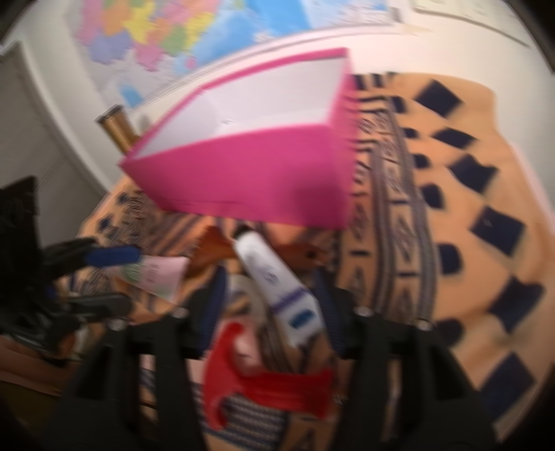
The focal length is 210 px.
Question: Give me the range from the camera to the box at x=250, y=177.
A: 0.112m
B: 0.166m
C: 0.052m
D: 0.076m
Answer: B

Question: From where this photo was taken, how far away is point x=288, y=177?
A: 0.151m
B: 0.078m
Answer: A

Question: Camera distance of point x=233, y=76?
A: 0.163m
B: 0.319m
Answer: B

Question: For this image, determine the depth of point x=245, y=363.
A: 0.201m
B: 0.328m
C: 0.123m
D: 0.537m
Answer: C

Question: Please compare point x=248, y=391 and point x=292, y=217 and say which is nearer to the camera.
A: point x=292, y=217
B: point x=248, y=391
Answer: B

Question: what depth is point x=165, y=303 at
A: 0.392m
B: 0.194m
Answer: B

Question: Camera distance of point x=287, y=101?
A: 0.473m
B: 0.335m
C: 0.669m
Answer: B

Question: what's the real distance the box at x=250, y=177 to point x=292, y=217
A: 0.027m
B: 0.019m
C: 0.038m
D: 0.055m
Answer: D

